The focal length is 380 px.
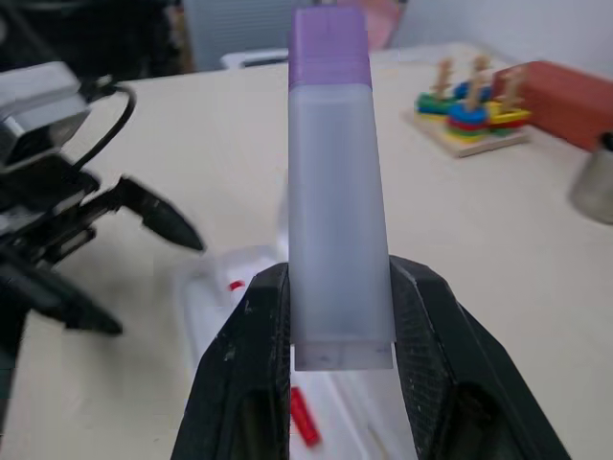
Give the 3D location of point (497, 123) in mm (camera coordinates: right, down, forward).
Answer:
(255, -140, 490)

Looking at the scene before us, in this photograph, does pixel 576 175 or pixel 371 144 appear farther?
pixel 576 175

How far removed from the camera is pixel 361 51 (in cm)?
11.3

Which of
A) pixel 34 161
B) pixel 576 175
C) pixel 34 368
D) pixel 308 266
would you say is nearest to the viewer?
pixel 308 266

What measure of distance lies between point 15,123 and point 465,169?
426mm

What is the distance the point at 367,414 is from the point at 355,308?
0.565ft

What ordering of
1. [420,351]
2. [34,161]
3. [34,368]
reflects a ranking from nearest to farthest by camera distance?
1. [420,351]
2. [34,161]
3. [34,368]

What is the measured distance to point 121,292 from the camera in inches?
11.42

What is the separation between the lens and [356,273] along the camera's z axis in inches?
3.59

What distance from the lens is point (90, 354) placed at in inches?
10.04

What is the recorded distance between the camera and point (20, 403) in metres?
0.23

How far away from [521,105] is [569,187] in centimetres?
16.9

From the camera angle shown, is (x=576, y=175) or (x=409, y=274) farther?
(x=576, y=175)

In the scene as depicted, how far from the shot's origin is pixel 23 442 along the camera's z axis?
21.7 centimetres

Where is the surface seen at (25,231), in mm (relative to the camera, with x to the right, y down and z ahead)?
(-144, 1, 194)

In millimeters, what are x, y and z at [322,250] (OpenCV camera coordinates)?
(5, 5, 93)

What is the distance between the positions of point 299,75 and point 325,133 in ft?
0.07

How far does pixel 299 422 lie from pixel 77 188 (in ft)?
0.62

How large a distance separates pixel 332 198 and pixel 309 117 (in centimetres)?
2.6

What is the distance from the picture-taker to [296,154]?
103mm

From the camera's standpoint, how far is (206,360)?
0.07 meters

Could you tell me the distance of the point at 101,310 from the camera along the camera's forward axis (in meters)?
0.19

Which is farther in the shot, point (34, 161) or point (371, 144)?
point (34, 161)
